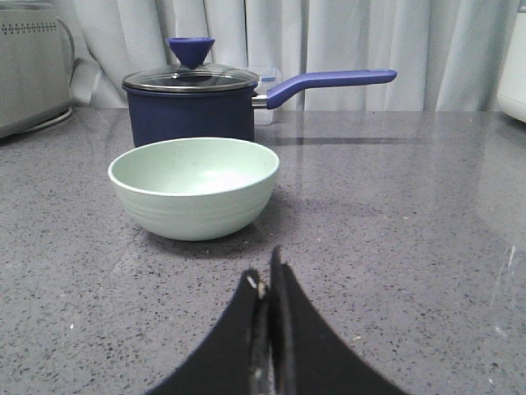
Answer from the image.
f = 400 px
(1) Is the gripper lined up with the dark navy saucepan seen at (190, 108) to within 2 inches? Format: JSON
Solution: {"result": false}
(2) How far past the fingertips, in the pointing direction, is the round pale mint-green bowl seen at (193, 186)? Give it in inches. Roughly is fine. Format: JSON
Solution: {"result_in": 10}
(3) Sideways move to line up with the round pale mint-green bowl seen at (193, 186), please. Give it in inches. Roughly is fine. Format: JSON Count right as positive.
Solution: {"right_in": -3}
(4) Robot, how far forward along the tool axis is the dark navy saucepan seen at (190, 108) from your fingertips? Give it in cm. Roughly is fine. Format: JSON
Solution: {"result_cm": 35}
